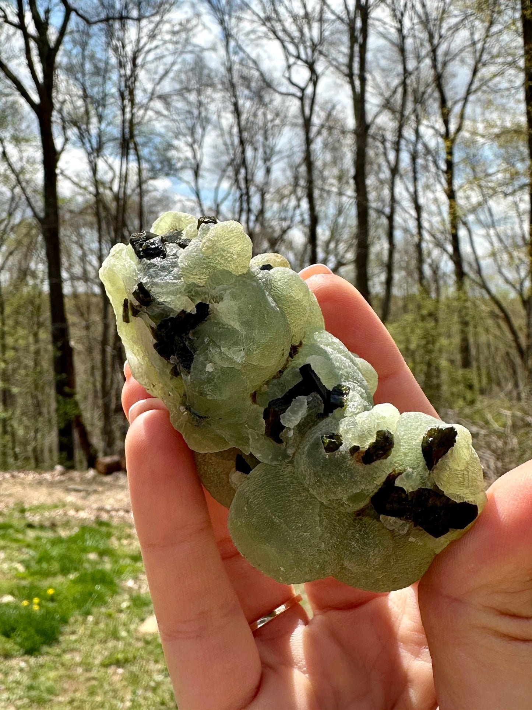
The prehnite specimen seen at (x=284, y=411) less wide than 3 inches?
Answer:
Yes.
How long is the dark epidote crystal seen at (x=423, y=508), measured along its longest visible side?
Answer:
0.7 inches.
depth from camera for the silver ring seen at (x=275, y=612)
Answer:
6.3 inches.
